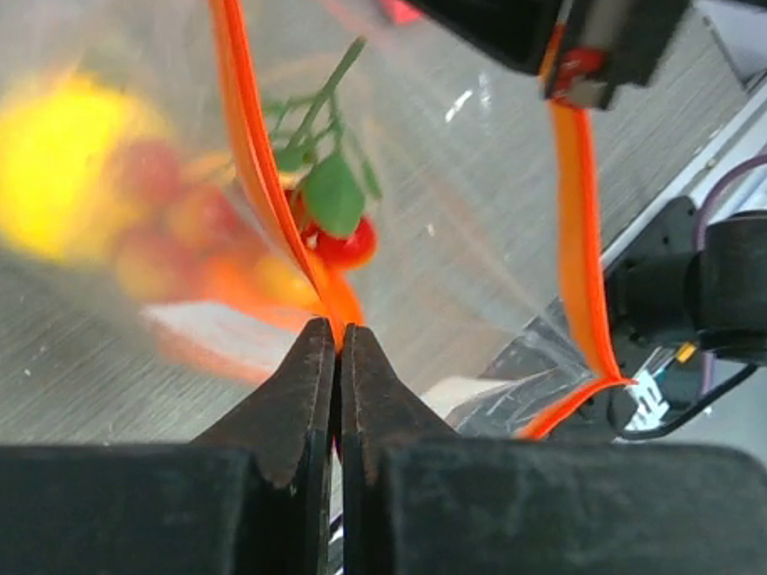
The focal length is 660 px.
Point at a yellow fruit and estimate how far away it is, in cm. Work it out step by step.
Pixel: (46, 197)
Endpoints: (35, 256), (86, 78)
Size in the image = √((86 - 35)² + (256 - 78)²) = 185 px
Real size ≈ 9.8 cm
Depth = focal length · real size / size in the image = 660 · 9.8 / 185 = 35.0 cm
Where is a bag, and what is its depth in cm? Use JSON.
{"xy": [192, 123], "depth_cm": 37.3}
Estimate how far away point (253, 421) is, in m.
0.088
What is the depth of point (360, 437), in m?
0.081
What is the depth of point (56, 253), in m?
0.337
